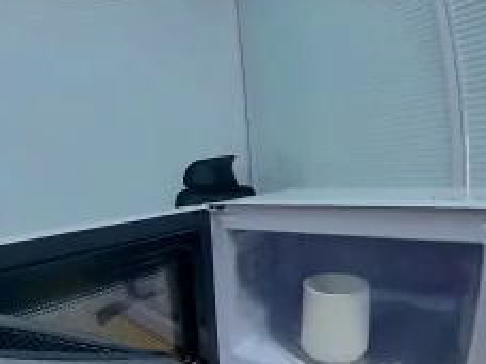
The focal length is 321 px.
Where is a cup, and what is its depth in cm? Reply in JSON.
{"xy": [335, 318], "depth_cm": 36.3}
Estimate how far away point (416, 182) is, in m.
0.974
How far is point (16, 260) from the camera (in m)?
0.248
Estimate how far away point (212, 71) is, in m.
1.977
